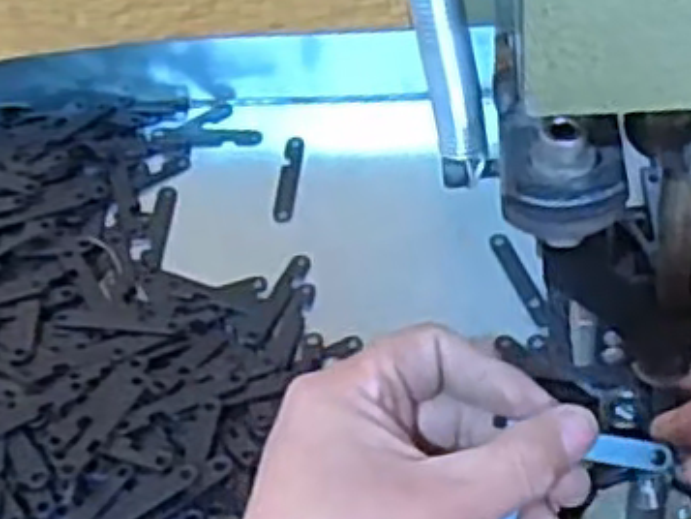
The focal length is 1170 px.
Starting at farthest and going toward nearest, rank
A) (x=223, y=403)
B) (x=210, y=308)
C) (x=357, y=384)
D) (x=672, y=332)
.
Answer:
(x=210, y=308) → (x=223, y=403) → (x=357, y=384) → (x=672, y=332)

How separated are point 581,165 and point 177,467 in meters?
0.234

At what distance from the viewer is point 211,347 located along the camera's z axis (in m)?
0.468

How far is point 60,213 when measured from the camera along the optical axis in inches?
20.66

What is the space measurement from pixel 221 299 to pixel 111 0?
3.306ft

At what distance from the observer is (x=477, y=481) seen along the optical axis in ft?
1.067

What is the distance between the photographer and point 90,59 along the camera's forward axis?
0.583m

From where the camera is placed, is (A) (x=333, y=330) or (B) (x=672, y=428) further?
(A) (x=333, y=330)

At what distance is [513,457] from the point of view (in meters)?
0.333

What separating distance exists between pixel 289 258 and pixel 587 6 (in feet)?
1.075

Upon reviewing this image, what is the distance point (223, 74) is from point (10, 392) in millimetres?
210

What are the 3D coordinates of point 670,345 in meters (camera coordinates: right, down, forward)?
(0.086, 0.023, 0.307)

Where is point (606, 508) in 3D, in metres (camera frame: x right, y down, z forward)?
(0.087, 0.083, 0.386)

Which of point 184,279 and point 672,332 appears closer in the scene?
point 672,332

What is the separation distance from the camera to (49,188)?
534mm

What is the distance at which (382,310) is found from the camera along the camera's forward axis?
0.480 m

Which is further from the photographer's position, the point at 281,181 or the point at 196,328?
the point at 281,181

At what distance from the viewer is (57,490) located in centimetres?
41.6

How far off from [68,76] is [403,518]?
0.340 metres

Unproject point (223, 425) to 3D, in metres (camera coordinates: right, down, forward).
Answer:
(-0.044, 0.060, 0.434)

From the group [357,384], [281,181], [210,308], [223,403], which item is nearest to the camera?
[357,384]

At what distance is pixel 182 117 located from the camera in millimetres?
571

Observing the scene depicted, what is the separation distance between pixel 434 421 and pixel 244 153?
22.5 cm
